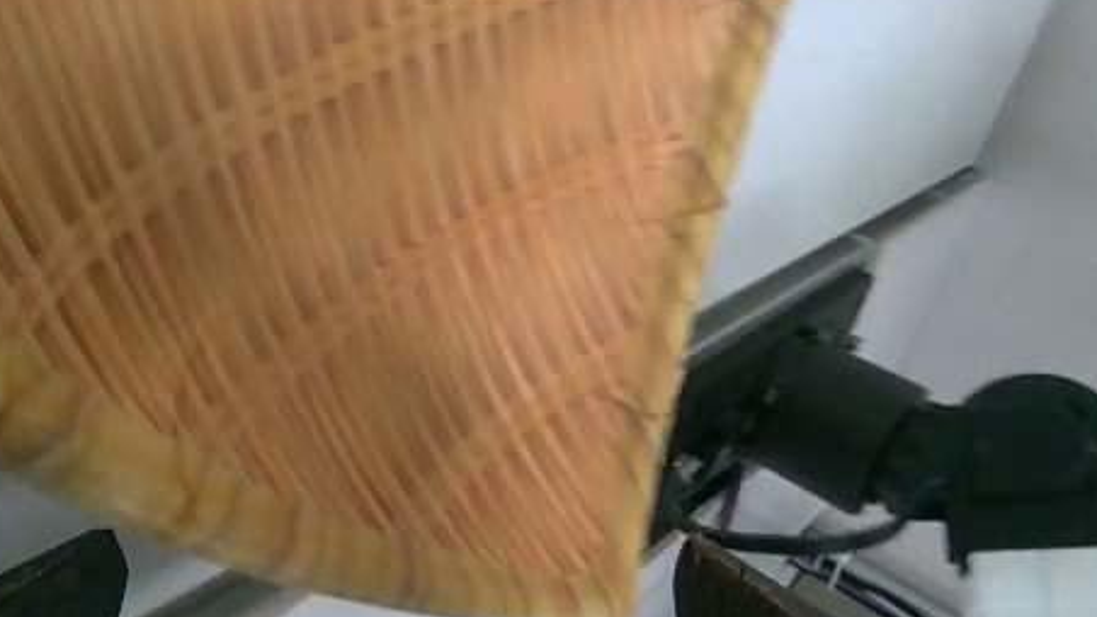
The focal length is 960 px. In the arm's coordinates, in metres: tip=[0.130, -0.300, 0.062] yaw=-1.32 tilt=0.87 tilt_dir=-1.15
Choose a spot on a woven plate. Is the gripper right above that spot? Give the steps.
Woven plate: at (265, 195)
Spot straight below the gripper: (290, 479)
Error right in the image ≈ 0.017 m (measured parallel to the ground, though from here the point appears left of the landing spot)
Error up in the image ≈ 0.040 m
Image right, in the arm's axes = (cos(yaw), sin(yaw)) = (cos(-1.32), sin(-1.32)) = (0.248, -0.969)
Image up, in the arm's axes = (-sin(yaw), cos(yaw)) = (0.969, 0.248)
Move = error right × image right + error up × image up = 0.017 × (0.248, -0.969) + 0.040 × (0.969, 0.248) = (0.043, -0.007) m
New position = tip + move = (0.130, -0.300) + (0.043, -0.007) = (0.173, -0.307) m
Distance to move = √(0.043² + (-0.007)²) = 0.044 m
Lined up (within 0.02 m)? 0.044 ≥ 0.02, so no
